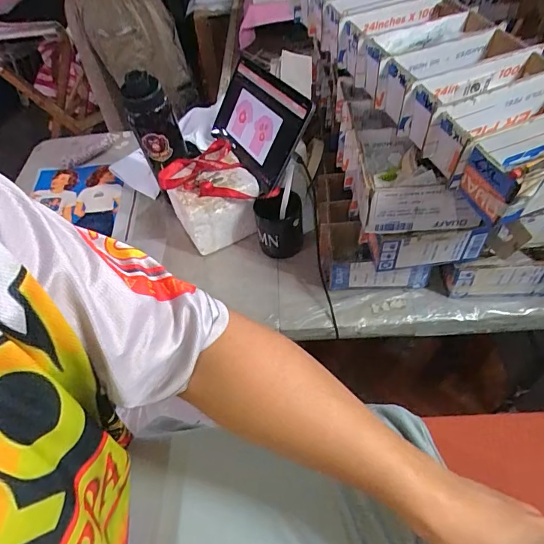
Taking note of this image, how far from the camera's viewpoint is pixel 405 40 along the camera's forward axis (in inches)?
22.54

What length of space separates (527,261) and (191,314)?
52.6 centimetres

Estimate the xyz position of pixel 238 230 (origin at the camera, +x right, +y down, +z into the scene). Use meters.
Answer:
(-0.062, -0.077, 0.772)

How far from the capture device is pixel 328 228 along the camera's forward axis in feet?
2.254

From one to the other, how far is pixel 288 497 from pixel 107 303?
261 millimetres

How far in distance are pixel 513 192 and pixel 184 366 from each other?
34.5 centimetres

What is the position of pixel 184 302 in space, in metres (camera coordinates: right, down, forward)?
(-0.061, 0.021, 0.293)

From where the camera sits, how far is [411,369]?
1.458 m

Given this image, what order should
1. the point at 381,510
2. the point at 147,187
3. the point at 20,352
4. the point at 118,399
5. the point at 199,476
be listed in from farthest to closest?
1. the point at 147,187
2. the point at 199,476
3. the point at 381,510
4. the point at 118,399
5. the point at 20,352

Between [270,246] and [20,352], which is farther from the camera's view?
[270,246]

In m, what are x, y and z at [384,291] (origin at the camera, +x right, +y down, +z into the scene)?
(0.183, 0.032, 0.680)

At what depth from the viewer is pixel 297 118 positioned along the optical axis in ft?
2.285

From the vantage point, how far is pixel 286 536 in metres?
0.373

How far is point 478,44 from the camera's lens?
0.565 metres

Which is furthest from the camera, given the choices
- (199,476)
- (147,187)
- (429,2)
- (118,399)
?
(147,187)

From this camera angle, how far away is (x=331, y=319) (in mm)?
661

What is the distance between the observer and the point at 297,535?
14.67 inches

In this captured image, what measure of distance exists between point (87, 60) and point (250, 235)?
1.096m

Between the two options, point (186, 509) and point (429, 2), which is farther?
point (429, 2)

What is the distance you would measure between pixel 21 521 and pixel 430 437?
34.9 centimetres

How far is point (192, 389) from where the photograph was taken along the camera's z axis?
0.323 metres

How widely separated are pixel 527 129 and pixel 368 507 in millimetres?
410

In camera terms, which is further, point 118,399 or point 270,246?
point 270,246
